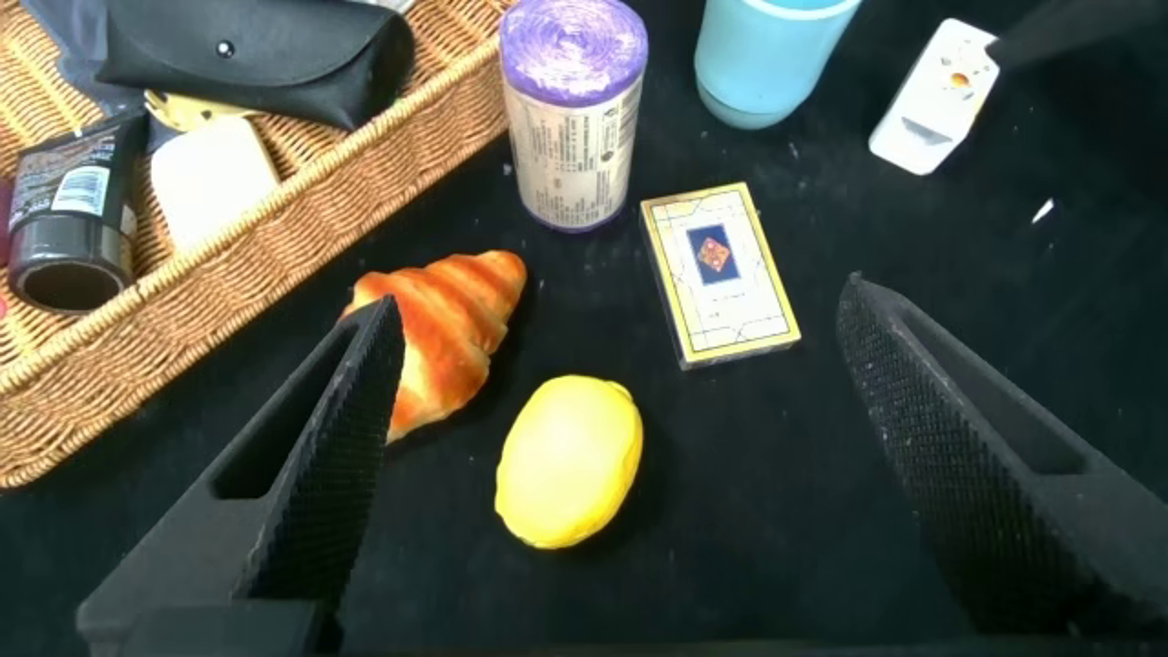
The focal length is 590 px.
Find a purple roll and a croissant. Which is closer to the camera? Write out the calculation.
Purple roll: pixel (573, 44), depth ~ 24.6 cm
Croissant: pixel (457, 294), depth ~ 29.2 cm
Comparison: 24.6 < 29.2
Closer: purple roll
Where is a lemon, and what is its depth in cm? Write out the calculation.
Position in the image: (570, 462)
Edges: (528, 543), (609, 381)
Size in pixels = sqrt((609 - 528)**2 + (543 - 381)**2) = 181 px
Real size ~ 7.7 cm
Depth = focal length * real size / size in pixels = 590 * 7.7 / 181 = 25.1 cm
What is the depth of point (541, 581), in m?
0.28
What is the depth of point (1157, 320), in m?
0.32
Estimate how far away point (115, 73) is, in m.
0.34
